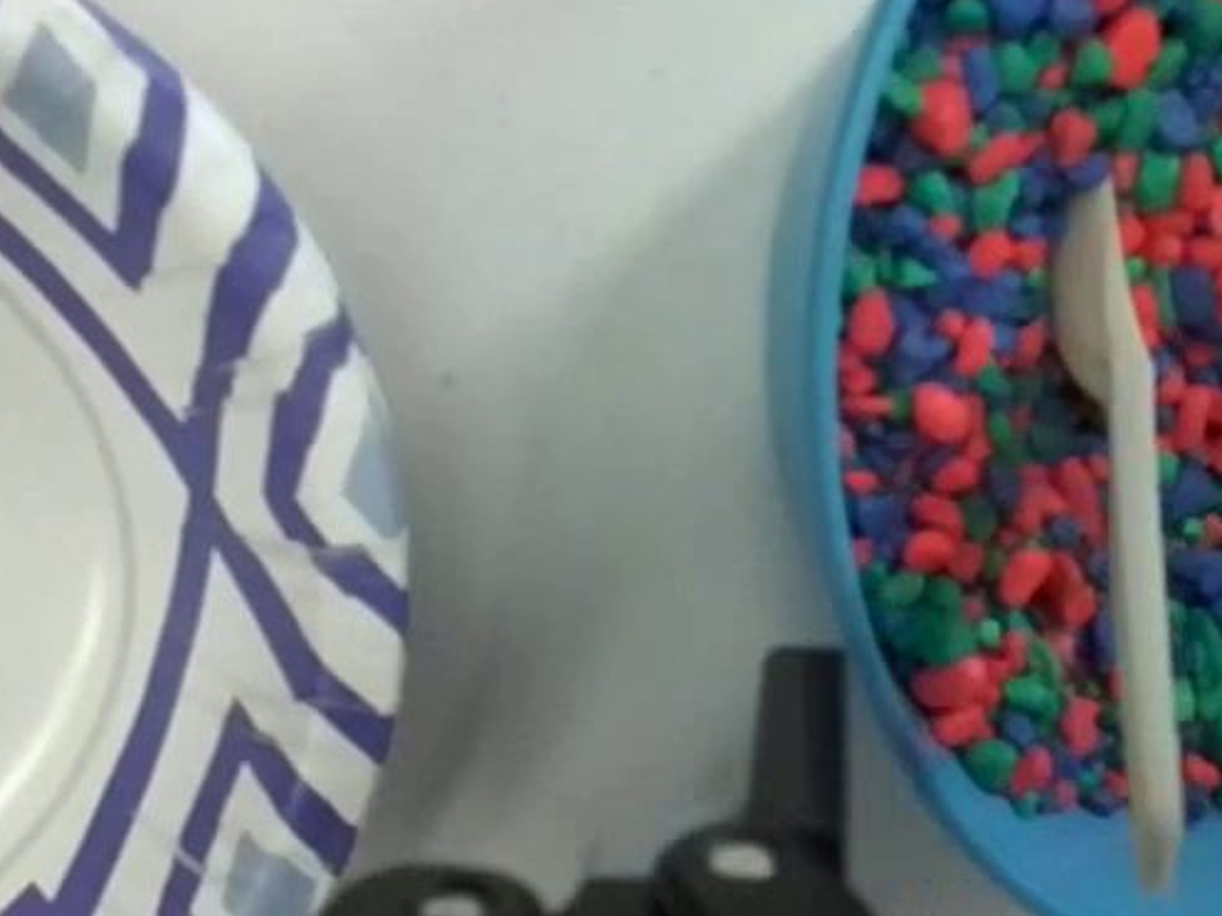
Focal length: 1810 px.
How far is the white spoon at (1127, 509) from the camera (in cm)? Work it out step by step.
Physical span: about 9.0 cm
Endpoints: (1079, 192), (1180, 846)
Span in the image = sqrt((1180 - 1079)^2 + (846 - 192)^2) = 662 px
Depth = focal length * physical span / span in the image = 1810 * 9.0 / 662 = 24.6 cm
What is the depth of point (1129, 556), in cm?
23.6
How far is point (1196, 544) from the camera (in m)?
0.27
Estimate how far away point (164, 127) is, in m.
0.18
